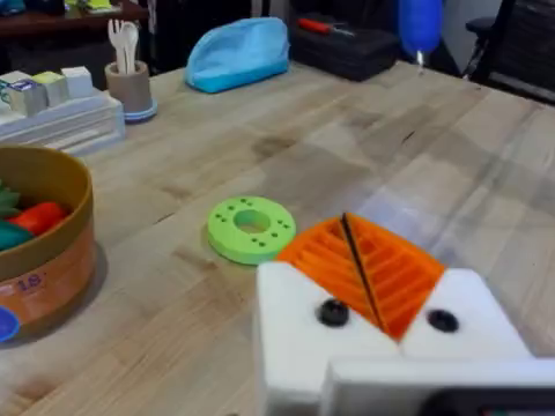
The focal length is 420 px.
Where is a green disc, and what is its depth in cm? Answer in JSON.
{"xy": [252, 229], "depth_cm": 43.1}
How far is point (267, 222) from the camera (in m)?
0.426
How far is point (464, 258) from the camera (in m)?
0.429
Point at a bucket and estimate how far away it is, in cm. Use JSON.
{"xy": [5, 294], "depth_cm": 27.2}
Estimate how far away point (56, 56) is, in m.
2.936
